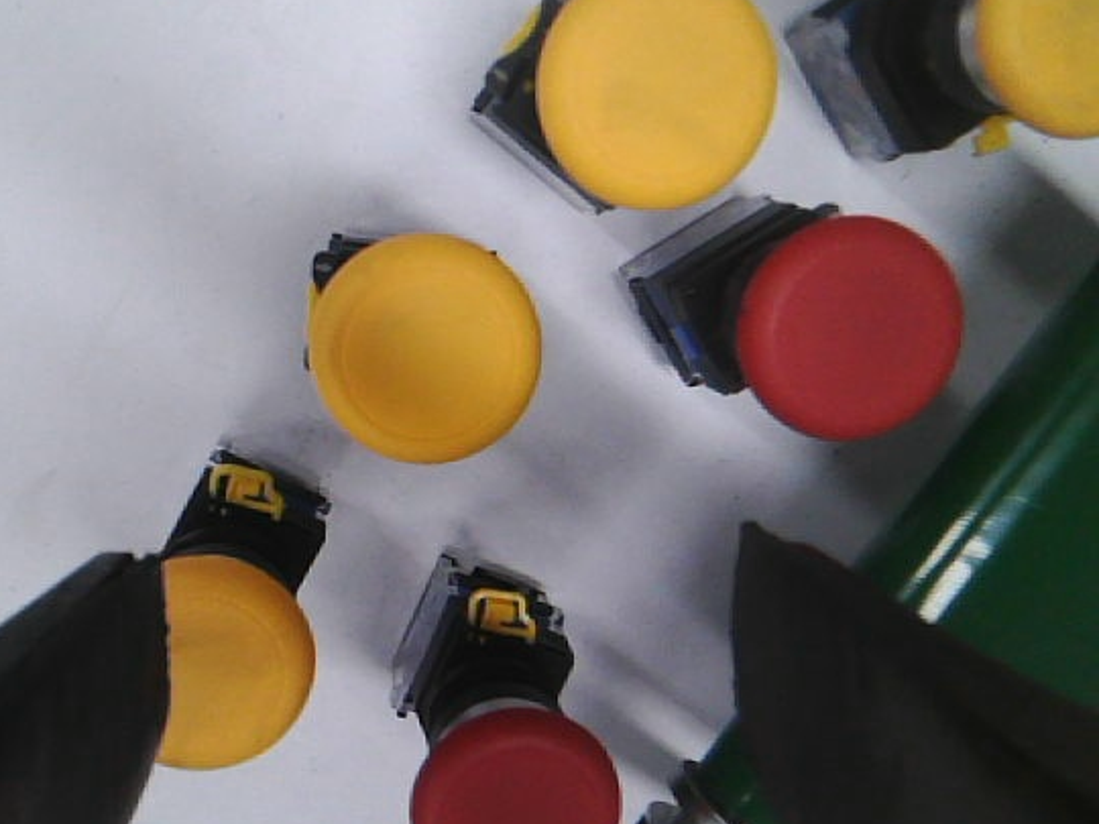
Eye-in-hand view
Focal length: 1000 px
The red button at x=851, y=308 measures 3.8 cm across.
From the viewpoint of this photo, the red button at x=851, y=308 is 16.8 cm away.
